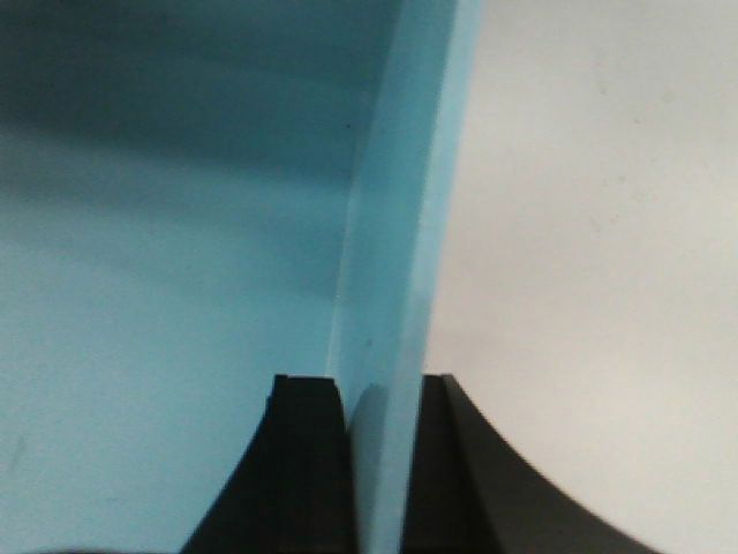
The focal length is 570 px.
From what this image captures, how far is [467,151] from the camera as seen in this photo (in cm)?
25.9

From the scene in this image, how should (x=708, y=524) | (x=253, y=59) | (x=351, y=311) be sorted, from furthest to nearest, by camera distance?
(x=708, y=524) > (x=253, y=59) > (x=351, y=311)

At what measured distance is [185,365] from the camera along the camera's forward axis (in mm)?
190

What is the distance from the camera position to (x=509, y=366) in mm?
246

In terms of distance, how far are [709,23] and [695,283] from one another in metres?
0.13

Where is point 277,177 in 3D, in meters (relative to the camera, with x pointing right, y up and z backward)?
(-0.031, 0.028, -0.196)

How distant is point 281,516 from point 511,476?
0.102ft

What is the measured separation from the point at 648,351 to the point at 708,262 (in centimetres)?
5.0

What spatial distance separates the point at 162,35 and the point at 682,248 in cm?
23.3

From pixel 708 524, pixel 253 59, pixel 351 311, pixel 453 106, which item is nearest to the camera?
pixel 453 106

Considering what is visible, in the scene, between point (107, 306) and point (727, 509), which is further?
point (727, 509)

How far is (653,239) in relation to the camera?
26.0 cm

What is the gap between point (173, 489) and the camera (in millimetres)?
189

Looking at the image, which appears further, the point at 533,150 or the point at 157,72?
the point at 533,150

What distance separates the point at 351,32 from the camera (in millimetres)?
193

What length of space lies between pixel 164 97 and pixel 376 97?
7.2 centimetres

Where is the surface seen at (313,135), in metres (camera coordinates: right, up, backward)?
(-0.019, 0.043, -0.200)

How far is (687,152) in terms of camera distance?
26.8 cm

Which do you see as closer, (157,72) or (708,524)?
(157,72)

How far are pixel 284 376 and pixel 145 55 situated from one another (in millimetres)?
134

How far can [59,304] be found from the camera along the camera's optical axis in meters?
0.19

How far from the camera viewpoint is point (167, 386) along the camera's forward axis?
188mm

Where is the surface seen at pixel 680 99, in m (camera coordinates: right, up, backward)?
(0.148, 0.075, -0.272)
